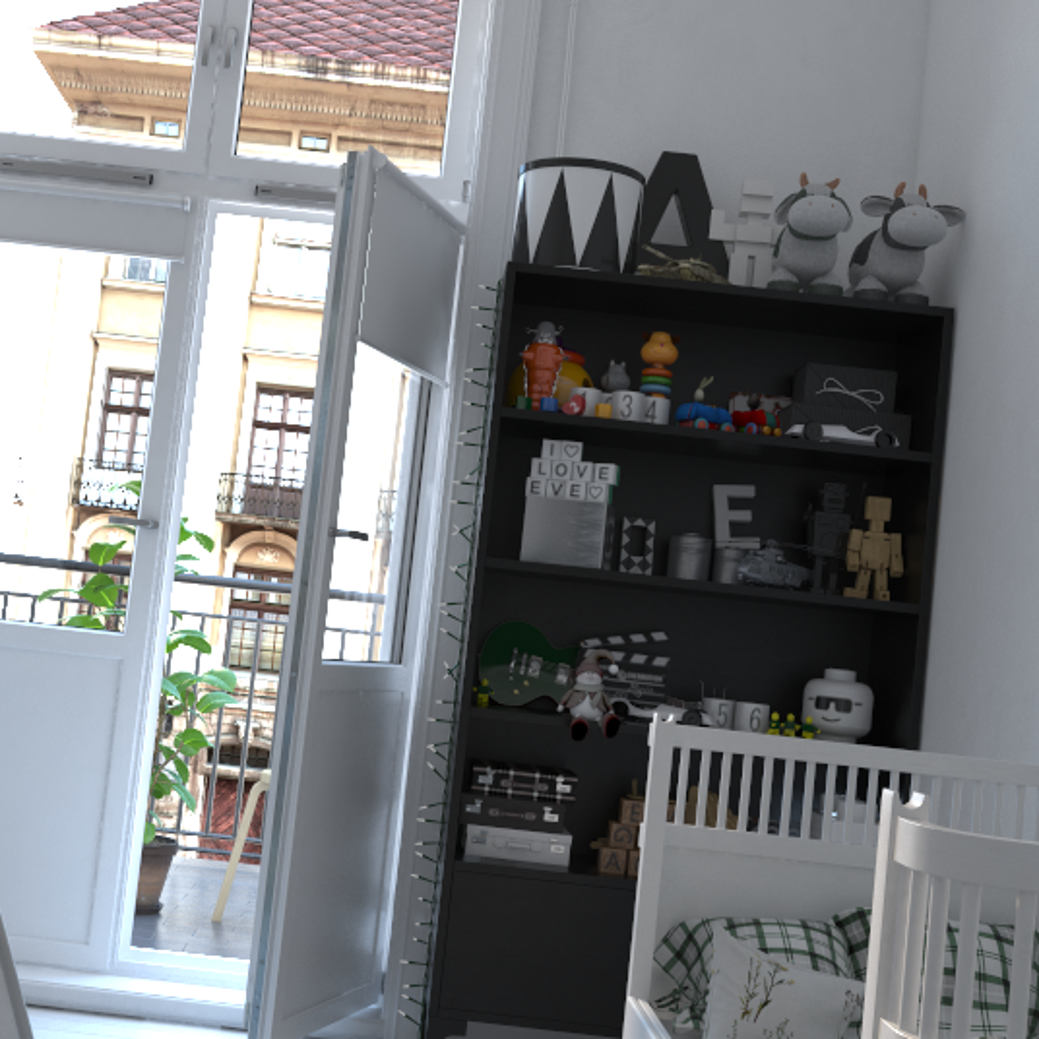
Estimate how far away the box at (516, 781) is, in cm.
360.2
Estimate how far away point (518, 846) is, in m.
3.560
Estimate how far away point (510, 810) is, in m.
3.565
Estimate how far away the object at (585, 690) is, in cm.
342.6
